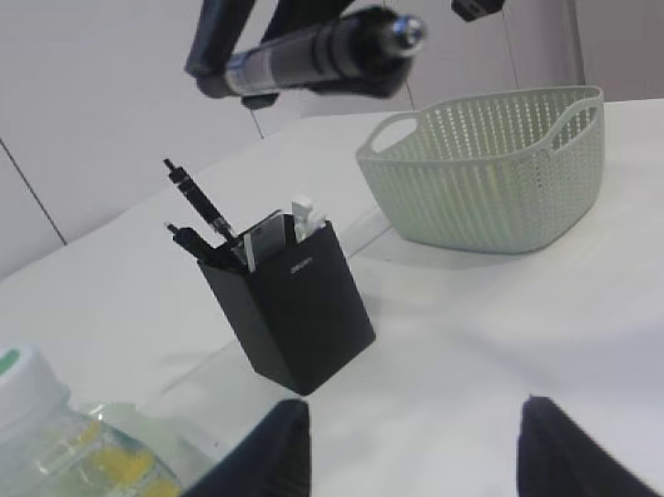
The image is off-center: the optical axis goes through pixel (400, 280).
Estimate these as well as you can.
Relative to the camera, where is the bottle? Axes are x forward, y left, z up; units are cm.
(19.7, 10.2, -6.4)

